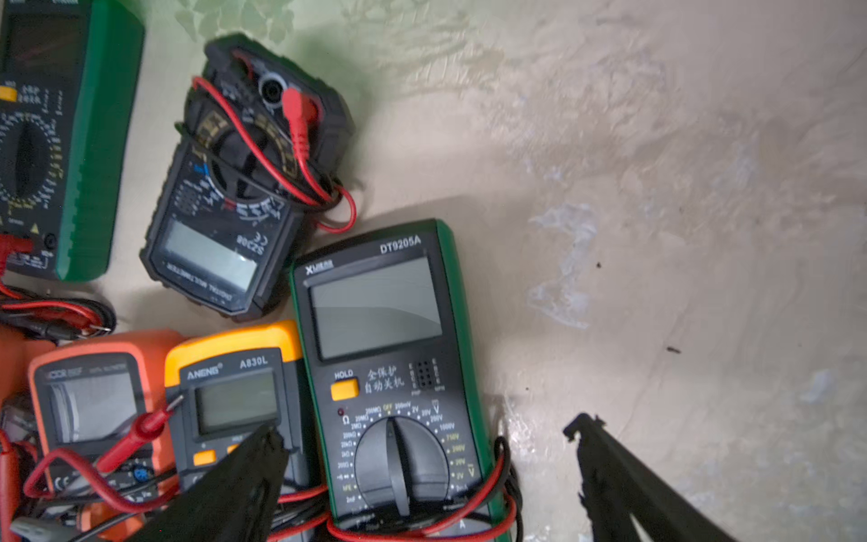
Does the hand have to go higher or lower in its camera image to point at the green multimeter at pixel (377, 288)? Reply in plain English.
That's a move up.
For the next grasp on the green multimeter at pixel (377, 288), shift left or shift right? Reply in plain English.
It's left for the green multimeter at pixel (377, 288).
Robot self-check: advance 4.4 cm in gripper direction; still short of the green multimeter at pixel (377, 288)?
yes
